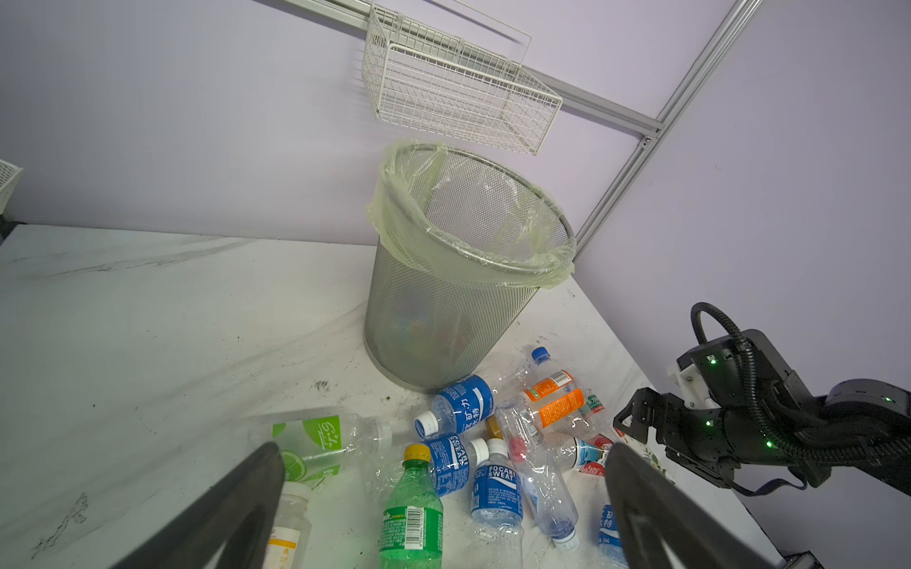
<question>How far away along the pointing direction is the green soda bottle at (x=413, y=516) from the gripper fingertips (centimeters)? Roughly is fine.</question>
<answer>12 cm</answer>
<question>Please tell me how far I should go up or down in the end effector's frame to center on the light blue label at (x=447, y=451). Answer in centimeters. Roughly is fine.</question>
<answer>Down 27 cm</answer>
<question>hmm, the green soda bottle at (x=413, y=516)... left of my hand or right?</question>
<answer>Left</answer>
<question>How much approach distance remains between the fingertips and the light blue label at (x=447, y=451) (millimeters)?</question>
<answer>206 mm</answer>
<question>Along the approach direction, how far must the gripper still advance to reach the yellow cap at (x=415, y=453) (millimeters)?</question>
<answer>181 mm</answer>
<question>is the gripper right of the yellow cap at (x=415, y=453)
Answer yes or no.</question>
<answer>Yes</answer>
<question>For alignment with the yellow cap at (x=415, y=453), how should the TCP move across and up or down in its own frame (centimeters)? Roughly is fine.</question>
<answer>Left 3 cm / down 24 cm</answer>
